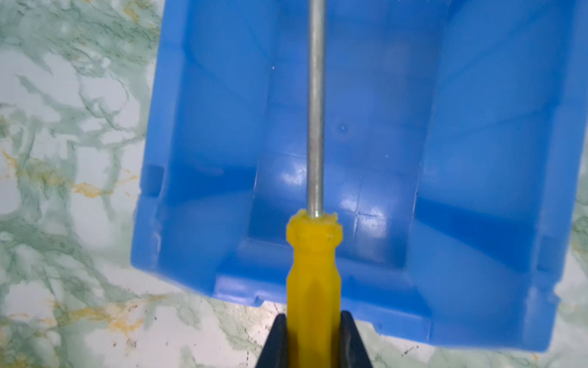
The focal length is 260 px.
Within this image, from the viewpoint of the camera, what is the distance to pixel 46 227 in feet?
0.761

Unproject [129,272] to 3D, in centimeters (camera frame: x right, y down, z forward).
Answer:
(-13.8, 7.0, 22.5)

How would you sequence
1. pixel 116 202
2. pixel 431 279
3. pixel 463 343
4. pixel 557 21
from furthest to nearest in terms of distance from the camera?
pixel 116 202
pixel 431 279
pixel 463 343
pixel 557 21

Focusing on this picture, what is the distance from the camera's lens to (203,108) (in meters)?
0.117

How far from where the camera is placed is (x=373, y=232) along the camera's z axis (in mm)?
202

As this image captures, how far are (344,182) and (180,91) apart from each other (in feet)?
0.445

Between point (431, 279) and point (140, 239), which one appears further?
point (431, 279)

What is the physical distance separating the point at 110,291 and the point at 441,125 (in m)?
0.289

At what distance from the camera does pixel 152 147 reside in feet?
0.331

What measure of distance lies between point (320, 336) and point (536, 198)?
0.285 ft

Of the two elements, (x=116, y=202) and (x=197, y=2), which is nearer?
(x=197, y=2)

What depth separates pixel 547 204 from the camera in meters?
0.087

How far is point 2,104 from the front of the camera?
0.232 metres

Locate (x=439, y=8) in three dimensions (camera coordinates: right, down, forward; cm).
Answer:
(10.9, -12.3, 18.9)

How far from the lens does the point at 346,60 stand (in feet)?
0.653

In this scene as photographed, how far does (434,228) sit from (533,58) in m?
0.097

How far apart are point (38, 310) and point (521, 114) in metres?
0.365

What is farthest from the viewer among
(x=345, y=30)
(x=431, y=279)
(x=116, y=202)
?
(x=116, y=202)

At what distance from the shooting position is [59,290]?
23.3cm

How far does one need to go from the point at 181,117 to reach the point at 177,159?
0.015m

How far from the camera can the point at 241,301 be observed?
0.156 meters

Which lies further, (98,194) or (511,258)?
(98,194)

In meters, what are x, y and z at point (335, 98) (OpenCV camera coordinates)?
(0.033, -0.063, 0.201)
